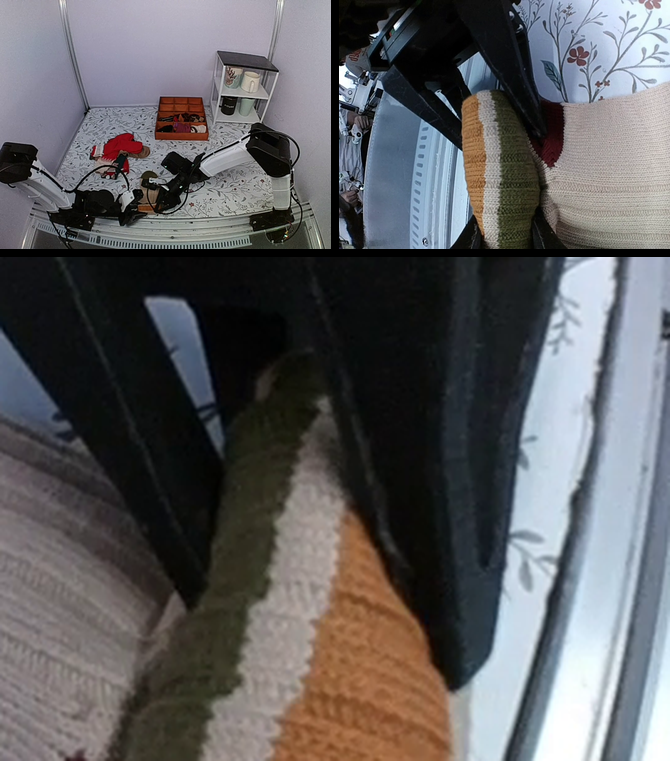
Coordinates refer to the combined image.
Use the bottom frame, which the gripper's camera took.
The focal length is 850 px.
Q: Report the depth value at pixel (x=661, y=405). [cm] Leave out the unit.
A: 17.7
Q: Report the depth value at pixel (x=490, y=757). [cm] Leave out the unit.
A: 12.6
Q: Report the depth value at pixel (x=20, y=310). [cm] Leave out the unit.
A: 9.6
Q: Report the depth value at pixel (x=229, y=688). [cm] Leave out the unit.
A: 8.0
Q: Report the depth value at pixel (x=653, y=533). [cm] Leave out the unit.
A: 15.6
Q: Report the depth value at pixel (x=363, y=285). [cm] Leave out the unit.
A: 7.7
